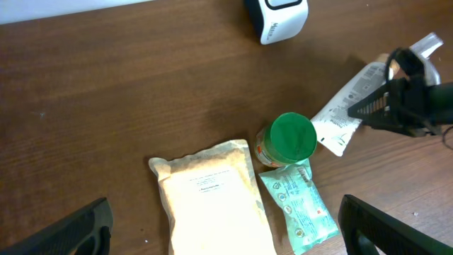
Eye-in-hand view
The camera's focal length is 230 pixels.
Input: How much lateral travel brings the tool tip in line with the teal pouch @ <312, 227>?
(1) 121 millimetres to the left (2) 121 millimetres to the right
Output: (2)
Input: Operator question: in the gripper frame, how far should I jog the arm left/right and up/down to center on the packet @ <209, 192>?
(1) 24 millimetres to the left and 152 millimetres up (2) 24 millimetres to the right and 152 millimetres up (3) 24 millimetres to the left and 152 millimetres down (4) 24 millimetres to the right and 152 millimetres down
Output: (3)
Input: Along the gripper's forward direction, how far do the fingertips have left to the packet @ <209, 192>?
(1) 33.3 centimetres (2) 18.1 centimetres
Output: (2)
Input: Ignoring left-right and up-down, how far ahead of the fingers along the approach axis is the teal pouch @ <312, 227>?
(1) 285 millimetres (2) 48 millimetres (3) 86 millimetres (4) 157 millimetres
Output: (4)
